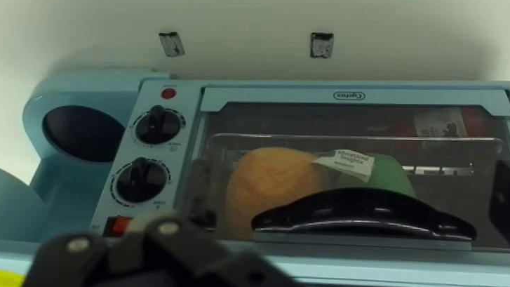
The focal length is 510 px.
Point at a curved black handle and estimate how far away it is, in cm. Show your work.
Location: (341, 210)
Edges: (275, 208), (455, 216)
Apparent size = √((455 - 275)² + (216 - 208)²) = 180 px
Physical size ≈ 11.0 cm
Depth = focal length · physical size / apparent size = 510 · 11.0 / 180 = 31.2 cm
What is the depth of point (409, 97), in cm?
41.8
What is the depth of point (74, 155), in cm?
53.5
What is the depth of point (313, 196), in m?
0.319
